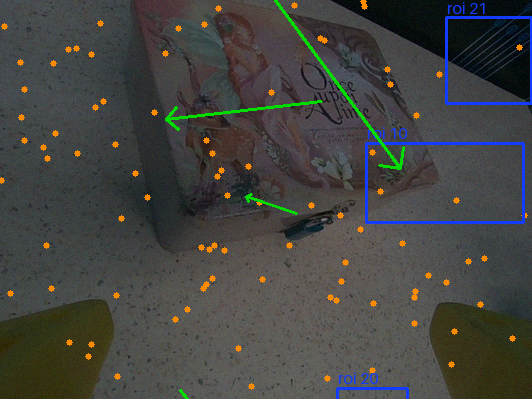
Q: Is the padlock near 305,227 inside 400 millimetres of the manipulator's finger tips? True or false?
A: true
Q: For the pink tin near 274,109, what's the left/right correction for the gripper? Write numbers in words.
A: right two millimetres
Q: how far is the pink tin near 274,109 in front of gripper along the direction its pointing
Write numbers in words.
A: one hundred seventy millimetres
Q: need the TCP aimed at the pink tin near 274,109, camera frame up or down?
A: up
